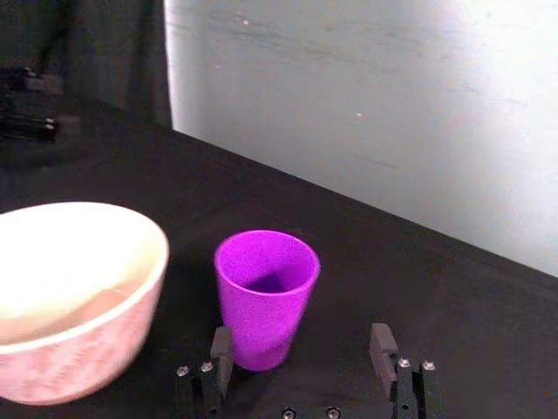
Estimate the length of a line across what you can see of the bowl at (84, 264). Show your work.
True span ≈ 13.1 cm
Edges: (84, 202), (84, 395)
Span in the image = 395 - 202 = 193 px
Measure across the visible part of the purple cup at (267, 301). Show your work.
True span ≈ 5.6 cm
Edges: (218, 282), (302, 315)
Span in the image = sqrt((302 - 218)^2 + (315 - 282)^2) = 90 px
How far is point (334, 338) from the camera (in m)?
0.280
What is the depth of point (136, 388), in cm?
22.7
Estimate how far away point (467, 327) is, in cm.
30.3
